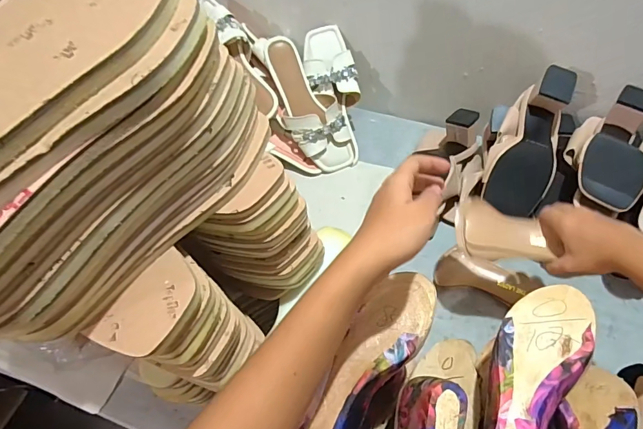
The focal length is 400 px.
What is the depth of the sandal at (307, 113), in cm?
71.4
